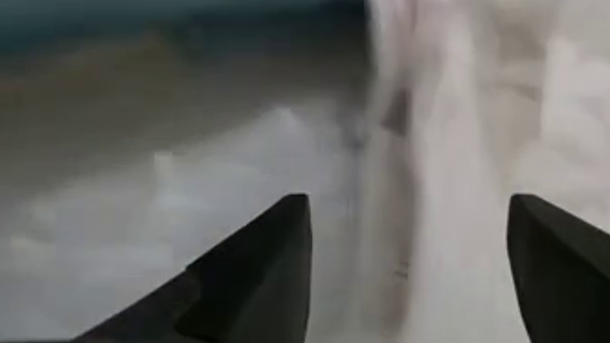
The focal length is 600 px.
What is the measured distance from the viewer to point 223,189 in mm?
204

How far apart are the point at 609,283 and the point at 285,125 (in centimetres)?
14.9

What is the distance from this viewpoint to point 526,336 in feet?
0.680

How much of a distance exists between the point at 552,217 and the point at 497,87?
134mm

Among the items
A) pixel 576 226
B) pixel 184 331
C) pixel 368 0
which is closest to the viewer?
pixel 184 331

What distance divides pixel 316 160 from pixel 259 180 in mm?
21

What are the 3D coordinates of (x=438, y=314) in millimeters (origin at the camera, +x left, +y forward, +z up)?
(-46, 204, -49)

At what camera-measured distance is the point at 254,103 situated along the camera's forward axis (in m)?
0.209

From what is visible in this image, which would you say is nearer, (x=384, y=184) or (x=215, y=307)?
(x=215, y=307)

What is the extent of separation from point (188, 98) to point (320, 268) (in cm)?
7.3

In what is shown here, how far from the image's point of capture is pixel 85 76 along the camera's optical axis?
20.3 centimetres

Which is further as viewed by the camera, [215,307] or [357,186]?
[357,186]

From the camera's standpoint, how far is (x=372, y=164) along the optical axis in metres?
0.209

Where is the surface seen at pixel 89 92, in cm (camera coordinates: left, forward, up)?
(7.1, 20.2, 2.7)

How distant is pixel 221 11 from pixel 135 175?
0.069 m

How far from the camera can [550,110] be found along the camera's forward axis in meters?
0.219

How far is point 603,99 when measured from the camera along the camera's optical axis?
0.731 ft

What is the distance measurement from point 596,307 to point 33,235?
0.170 metres

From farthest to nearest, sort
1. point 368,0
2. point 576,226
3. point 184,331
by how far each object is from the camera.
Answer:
1. point 368,0
2. point 576,226
3. point 184,331

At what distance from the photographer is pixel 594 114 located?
0.221 m

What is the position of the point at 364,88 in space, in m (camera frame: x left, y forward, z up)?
(-0.022, 0.212, 0.030)

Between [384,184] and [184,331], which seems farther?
[384,184]

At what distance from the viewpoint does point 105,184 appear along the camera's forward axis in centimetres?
19.9
